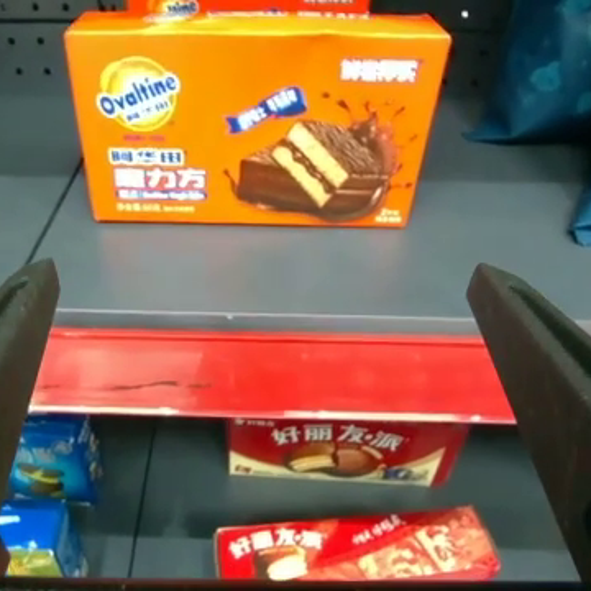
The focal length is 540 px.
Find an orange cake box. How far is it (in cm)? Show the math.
Position in the image: (255, 115)
Opposite edges: (77, 118), (430, 121)
Size in the image = √((430 − 77)² + (121 − 118)²) = 353 px
Physical size ≈ 18.5 cm
Depth = focal length × physical size ÷ size in the image = 540 × 18.5 ÷ 353 = 28.3 cm
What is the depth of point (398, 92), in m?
0.272
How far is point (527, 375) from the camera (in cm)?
10.1
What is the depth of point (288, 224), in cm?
30.9
